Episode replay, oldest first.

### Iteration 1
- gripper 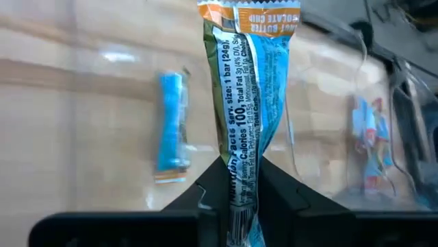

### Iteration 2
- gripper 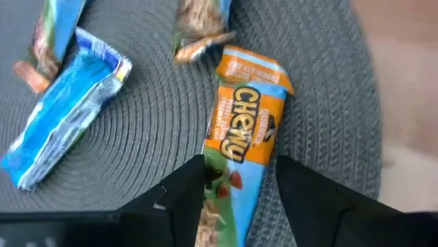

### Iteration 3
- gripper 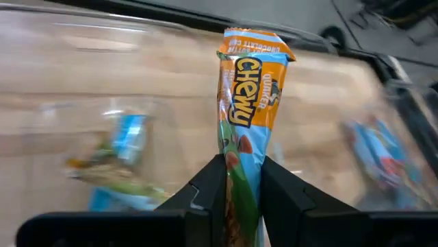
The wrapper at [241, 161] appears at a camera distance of 9 cm.
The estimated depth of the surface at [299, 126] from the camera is 41 cm.
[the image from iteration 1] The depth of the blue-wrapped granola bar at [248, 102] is 8 cm.
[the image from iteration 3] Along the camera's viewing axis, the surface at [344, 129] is 48 cm out.
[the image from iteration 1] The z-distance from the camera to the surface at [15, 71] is 19 cm.
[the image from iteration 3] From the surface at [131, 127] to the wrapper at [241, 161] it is 17 cm.
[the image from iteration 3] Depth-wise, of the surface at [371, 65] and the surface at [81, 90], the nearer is the surface at [81, 90].
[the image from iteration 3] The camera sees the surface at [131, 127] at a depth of 22 cm.
